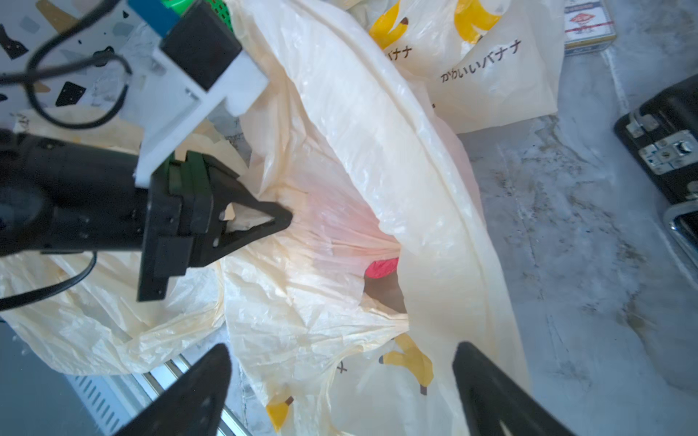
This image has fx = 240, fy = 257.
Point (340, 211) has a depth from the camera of 200 millimeters.
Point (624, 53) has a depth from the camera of 288 millimeters.
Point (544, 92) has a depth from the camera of 249 millimeters.
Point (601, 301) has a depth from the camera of 244 millimeters.
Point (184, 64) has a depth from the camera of 118 millimeters.
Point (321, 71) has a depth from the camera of 127 millimeters.
